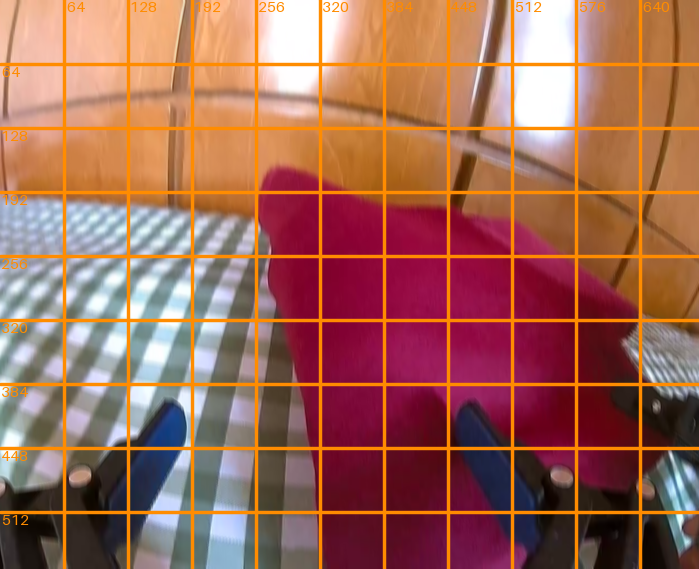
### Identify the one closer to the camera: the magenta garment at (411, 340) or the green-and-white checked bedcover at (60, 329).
The magenta garment

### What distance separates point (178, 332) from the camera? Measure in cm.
19.6 centimetres

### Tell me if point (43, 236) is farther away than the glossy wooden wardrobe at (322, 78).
No

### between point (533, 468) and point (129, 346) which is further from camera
Point (129, 346)

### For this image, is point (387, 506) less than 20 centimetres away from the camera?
Yes

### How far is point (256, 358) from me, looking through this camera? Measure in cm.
19.8 centimetres

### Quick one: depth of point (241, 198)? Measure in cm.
43.2 centimetres

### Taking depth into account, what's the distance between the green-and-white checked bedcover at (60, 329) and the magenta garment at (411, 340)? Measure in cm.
20.8 centimetres

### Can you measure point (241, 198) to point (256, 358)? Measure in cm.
29.6 centimetres

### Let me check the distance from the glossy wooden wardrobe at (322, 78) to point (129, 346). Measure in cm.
35.3 centimetres

